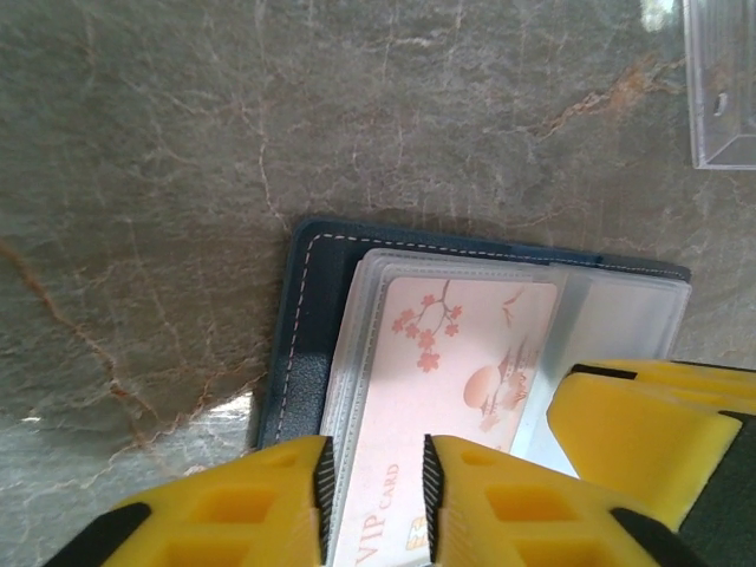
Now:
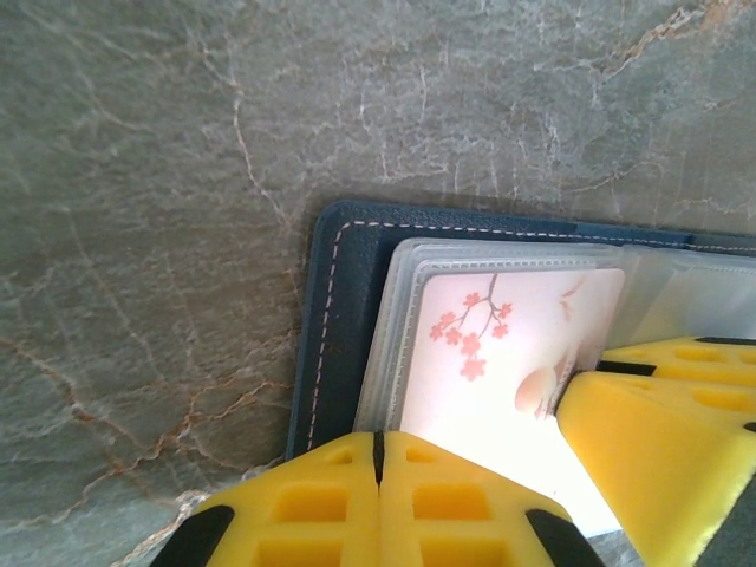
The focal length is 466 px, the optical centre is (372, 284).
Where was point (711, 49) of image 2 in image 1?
[617, 123]
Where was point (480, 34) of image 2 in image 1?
[443, 105]
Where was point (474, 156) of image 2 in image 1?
[437, 195]
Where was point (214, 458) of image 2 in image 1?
[219, 437]
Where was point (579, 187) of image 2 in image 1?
[520, 223]
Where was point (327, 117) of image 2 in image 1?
[328, 160]
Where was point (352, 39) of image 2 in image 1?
[349, 105]
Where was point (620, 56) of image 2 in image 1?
[548, 125]
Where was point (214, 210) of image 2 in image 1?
[238, 227]
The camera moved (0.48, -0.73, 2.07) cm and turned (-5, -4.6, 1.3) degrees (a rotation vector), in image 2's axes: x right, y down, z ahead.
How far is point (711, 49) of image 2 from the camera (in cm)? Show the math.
Same point in image 1: (617, 123)
Lens distortion: small
With the camera's turn undone = (617, 123) rotated by (5, 4.6, -1.3) degrees = (673, 60)
Shift in x = 673 − 711 = -38 px
Pixels from centre = 673 − 372 = 301 px
Depth = (focal length × move right − pixels from centre × move ahead) / shift = (466 × 0.48 − 301 × 2.07) / (-38) = (223.68 − 623.07) / (-38) = -399.39 / (-38) = 10.5 cm
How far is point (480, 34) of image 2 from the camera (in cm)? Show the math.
Same point in image 1: (443, 105)
Lens distortion: small
With the camera's turn undone = (443, 105) rotated by (5, 4.6, -1.3) degrees = (481, 51)
Shift in y = 51 − 34 = 17 px
Pixels from centre = 51 − 284 = -233 px
Depth = (focal length × move down − pixels from centre × move ahead) / shift = (466 × (-0.73) − (-233) × 2.07) / 17 = (-340.18 − (-482.31)) / 17 = 142.13 / 17 = 8.4 cm
